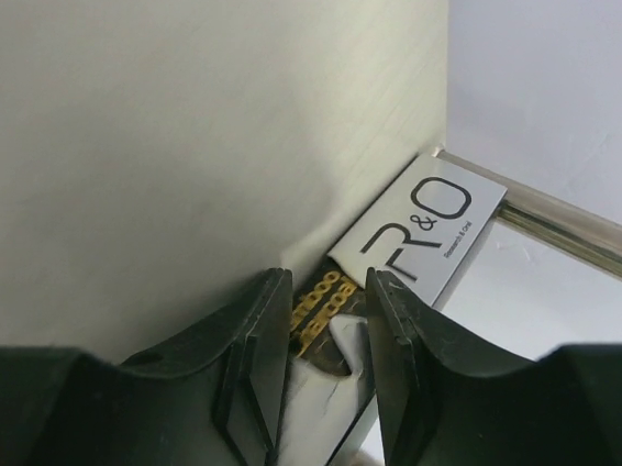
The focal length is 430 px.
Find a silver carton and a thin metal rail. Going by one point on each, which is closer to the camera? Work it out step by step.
Silver carton: at (425, 225), depth ≈ 16.7 cm
Thin metal rail: at (596, 237), depth ≈ 20.5 cm
Depths: 16.7 < 20.5
Answer: silver carton
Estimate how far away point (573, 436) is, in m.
0.029
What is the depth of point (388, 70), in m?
0.152
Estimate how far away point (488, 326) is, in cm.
34.6
